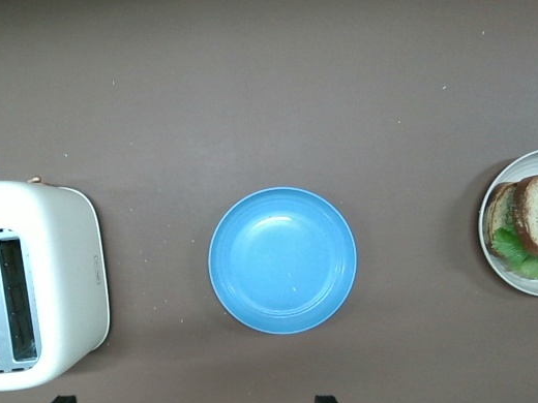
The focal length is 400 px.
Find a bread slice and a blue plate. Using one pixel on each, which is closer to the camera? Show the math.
Bread slice: at (533, 190), depth ≈ 48.6 cm
Blue plate: at (282, 258), depth ≈ 55.6 cm
Depths: 48.6 < 55.6
Closer: bread slice
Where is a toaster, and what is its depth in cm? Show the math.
Position in the image: (18, 255)
Edges: (7, 180), (35, 385)
Size in pixels = √((35 − 7)² + (385 − 180)²) = 207 px
Actual size ≈ 21.5 cm
Distance = focal length × actual size / size in pixels = 400 × 21.5 / 207 = 41.5 cm
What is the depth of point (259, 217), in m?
0.551
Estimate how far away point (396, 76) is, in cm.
54.2
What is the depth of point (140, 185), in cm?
56.1
